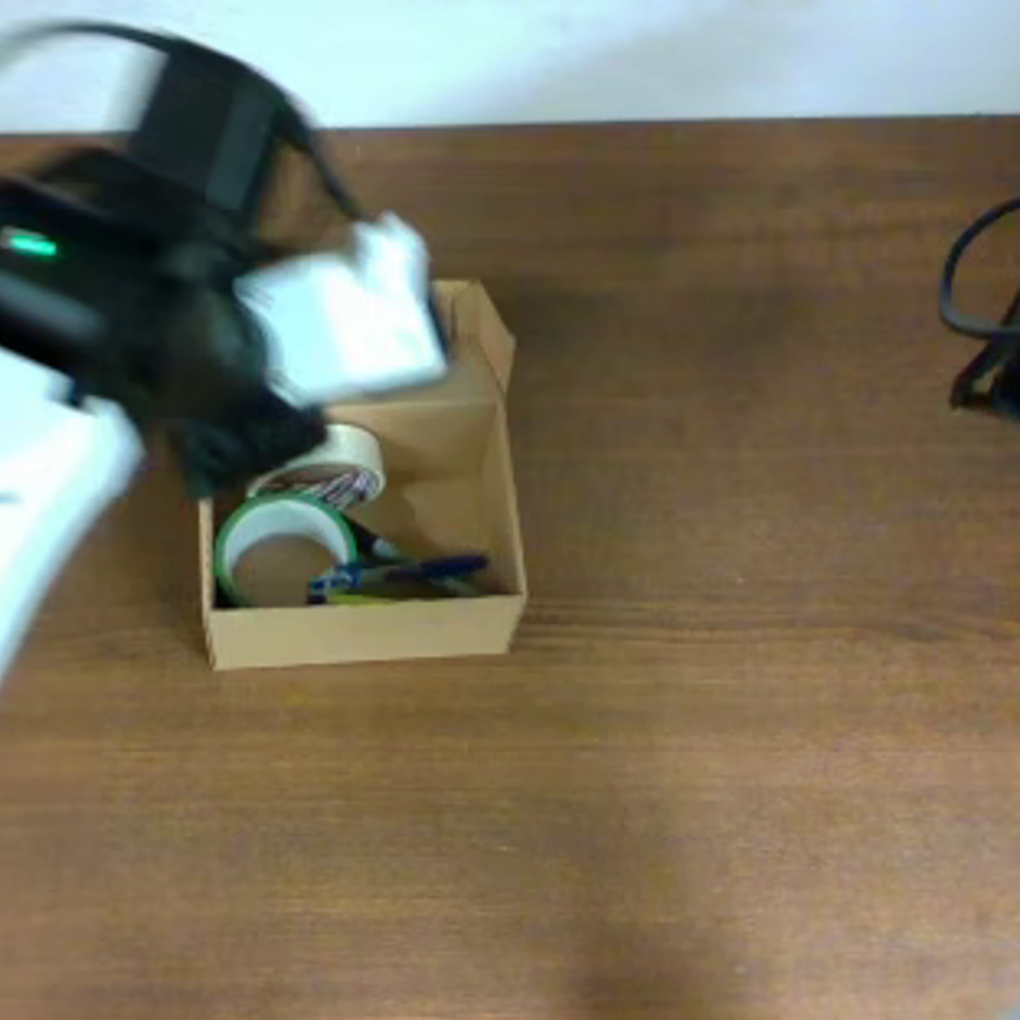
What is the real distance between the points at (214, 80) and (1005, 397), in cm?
40.3
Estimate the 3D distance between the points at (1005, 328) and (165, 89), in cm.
43.6
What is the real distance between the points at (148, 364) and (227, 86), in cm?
11.1
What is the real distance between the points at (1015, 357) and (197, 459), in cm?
37.7
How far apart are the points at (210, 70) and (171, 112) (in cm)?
2.0
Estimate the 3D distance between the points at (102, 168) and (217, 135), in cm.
4.2
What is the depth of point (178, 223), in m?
0.52
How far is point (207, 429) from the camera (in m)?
0.64
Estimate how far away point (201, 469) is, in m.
0.64
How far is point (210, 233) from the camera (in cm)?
54.9
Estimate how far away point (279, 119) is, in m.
0.55
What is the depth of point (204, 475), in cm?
64.4
